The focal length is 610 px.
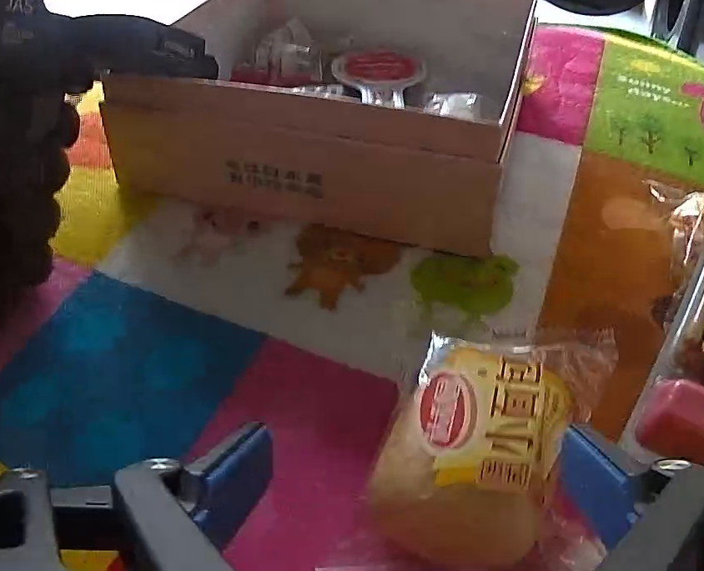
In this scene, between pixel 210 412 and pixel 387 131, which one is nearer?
pixel 210 412

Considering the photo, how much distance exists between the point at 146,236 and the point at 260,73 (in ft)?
0.517

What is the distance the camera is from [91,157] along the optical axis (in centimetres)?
33.3

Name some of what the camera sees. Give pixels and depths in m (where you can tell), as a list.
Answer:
- box [307,157]: 0.264 m
- colourful mat [140,357]: 0.233 m
- yellow-wrapped bun [474,457]

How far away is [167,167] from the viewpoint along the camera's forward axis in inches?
11.61

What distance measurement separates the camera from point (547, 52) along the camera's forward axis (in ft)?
1.478

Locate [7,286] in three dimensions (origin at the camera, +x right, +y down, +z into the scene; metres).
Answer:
(-0.148, 0.000, 0.238)

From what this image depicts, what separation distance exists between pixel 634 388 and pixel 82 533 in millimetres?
204

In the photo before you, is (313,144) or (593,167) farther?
(593,167)

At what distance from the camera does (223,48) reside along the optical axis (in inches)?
14.69

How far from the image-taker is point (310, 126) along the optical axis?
255mm

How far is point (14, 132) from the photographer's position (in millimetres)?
212

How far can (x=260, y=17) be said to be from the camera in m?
0.406

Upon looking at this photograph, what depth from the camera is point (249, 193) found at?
289 mm

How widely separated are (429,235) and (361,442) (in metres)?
0.102

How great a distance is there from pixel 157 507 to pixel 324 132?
7.82 inches

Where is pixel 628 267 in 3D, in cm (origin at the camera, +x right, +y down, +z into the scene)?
(12.9, -0.9, 27.2)
